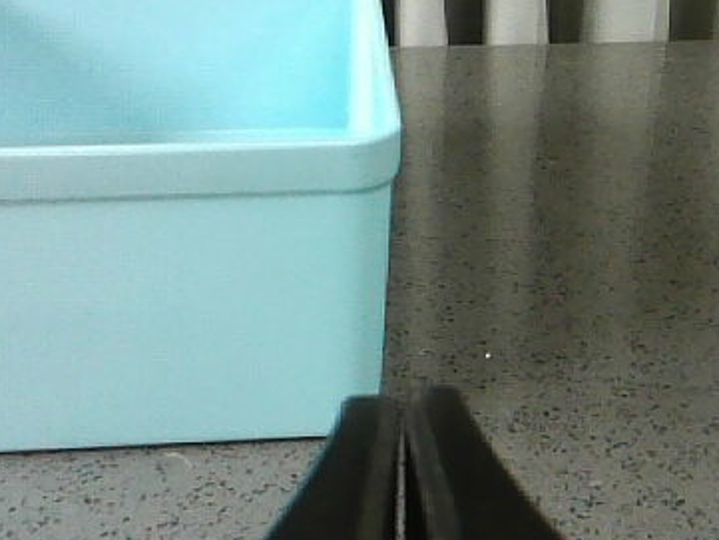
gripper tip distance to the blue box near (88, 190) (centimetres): 17.0
